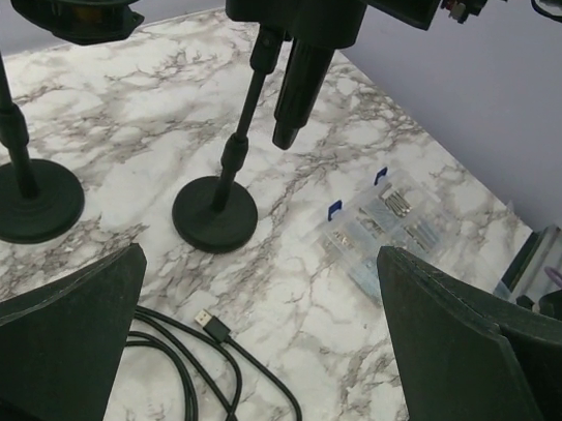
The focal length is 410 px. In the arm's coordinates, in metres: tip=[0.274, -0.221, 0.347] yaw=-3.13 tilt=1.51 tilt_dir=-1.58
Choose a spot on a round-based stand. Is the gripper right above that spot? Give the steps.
Round-based stand: pixel (16, 219)
Going straight down, the gripper lands at: (168, 410)
Gap right in the picture ≈ -0.194 m
Gap up in the picture ≈ 0.172 m
Picture right, in the arm's axes = (cos(yaw), sin(yaw)) = (cos(-3.13), sin(-3.13)) = (-1.000, -0.012)
Picture up, in the arm's axes = (-sin(yaw), cos(yaw)) = (0.012, -1.000)
Move = gap right · picture right + gap up · picture up = -0.194 · (-1.000, -0.012) + 0.172 · (0.012, -1.000) = (0.196, -0.170) m
New position = tip + move = (0.274, -0.221) + (0.196, -0.170) = (0.470, -0.391) m
Length of the move = √(0.196² + (-0.170)²) = 0.259 m
Lined up (within 0.02 m)? 0.259 ≥ 0.02, so no
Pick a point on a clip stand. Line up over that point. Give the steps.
Clip stand: pixel (213, 211)
Going straight down, the gripper lands at: (168, 410)
Gap right in the picture ≈ 0.018 m
Gap up in the picture ≈ 0.230 m
Picture right, in the arm's axes = (cos(yaw), sin(yaw)) = (cos(-3.13), sin(-3.13)) = (-1.000, -0.012)
Picture up, in the arm's axes = (-sin(yaw), cos(yaw)) = (0.012, -1.000)
Move = gap right · picture right + gap up · picture up = 0.018 · (-1.000, -0.012) + 0.230 · (0.012, -1.000) = (-0.015, -0.230) m
New position = tip + move = (0.274, -0.221) + (-0.015, -0.230) = (0.259, -0.451) m
Length of the move = √((-0.015)² + (-0.230)²) = 0.230 m
Lined up before moving (within 0.02 m)? 0.230 ≥ 0.02, so no
